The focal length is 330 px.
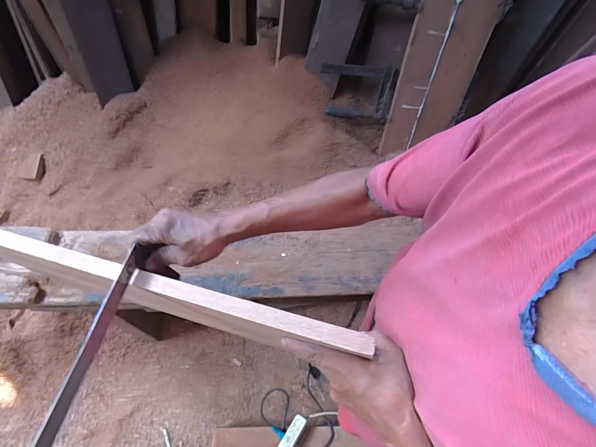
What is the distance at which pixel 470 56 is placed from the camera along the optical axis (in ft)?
3.190

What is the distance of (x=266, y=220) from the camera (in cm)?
44.7

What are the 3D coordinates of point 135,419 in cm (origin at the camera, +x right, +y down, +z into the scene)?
(-61.4, 74.0, 123.9)

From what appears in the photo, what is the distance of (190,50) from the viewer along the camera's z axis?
1049 mm

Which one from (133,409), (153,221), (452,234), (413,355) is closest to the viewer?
(452,234)

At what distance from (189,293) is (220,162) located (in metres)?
0.717

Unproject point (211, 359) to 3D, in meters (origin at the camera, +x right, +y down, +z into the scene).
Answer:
(-0.351, 0.553, 1.337)

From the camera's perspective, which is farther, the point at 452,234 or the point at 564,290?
the point at 452,234

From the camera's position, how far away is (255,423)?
1224 mm

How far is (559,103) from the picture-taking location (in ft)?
0.728

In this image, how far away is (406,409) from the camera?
0.344 metres

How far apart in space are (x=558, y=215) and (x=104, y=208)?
1145 mm

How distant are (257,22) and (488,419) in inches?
46.42

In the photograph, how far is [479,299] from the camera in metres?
0.260

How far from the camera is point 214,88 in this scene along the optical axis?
106.7 cm

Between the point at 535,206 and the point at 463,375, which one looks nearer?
the point at 535,206

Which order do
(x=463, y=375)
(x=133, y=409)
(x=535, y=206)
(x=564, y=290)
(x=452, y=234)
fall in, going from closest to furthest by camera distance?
(x=564, y=290) < (x=535, y=206) < (x=463, y=375) < (x=452, y=234) < (x=133, y=409)

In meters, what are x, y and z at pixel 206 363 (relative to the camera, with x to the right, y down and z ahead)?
(-0.370, 0.568, 1.328)

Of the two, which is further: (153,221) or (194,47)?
(194,47)

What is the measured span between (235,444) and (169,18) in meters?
1.383

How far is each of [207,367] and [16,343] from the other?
67.3 centimetres

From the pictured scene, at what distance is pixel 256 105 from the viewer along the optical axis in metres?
1.075

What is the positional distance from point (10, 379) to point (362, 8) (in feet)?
5.742
